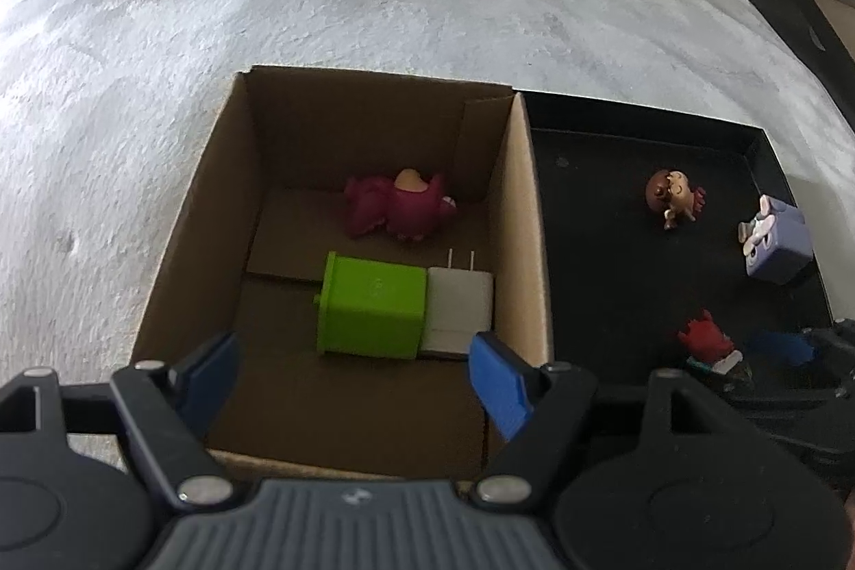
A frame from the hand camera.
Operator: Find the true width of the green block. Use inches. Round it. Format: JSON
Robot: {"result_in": 2}
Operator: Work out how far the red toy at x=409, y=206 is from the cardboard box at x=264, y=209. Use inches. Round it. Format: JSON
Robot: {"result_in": 4}
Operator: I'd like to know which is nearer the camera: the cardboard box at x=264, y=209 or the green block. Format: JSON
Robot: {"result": "green block"}
